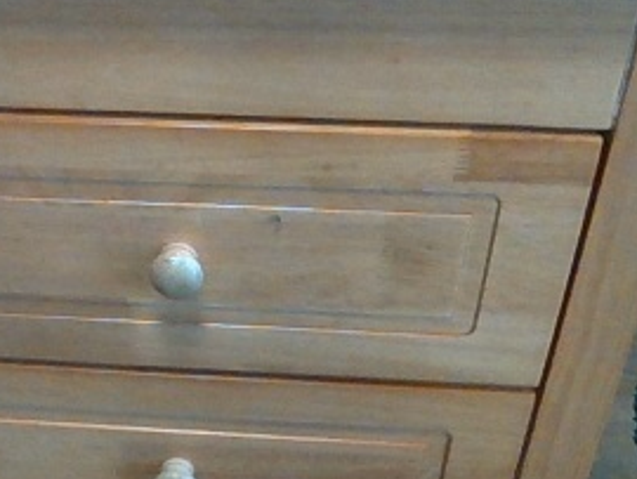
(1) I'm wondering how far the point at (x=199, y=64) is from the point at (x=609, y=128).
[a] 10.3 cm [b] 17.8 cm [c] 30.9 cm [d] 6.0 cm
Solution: b
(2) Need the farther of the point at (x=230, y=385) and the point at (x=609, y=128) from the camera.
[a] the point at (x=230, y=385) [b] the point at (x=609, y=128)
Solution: a
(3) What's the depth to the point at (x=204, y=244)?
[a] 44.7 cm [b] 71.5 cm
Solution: a
